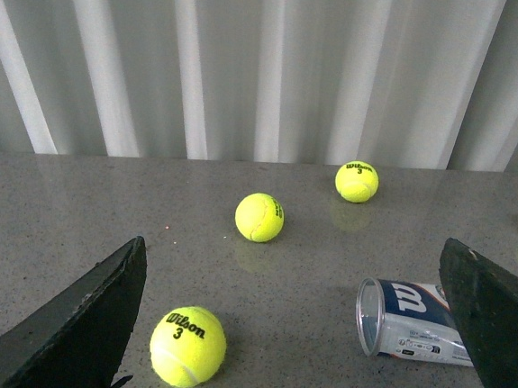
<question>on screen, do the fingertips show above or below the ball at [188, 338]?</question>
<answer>Above</answer>
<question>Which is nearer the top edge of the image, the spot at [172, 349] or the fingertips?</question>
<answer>The fingertips</answer>
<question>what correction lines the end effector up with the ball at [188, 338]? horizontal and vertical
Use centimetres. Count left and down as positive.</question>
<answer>[6.8, 20.6]</answer>
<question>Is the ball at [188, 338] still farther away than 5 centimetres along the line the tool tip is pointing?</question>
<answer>Yes</answer>
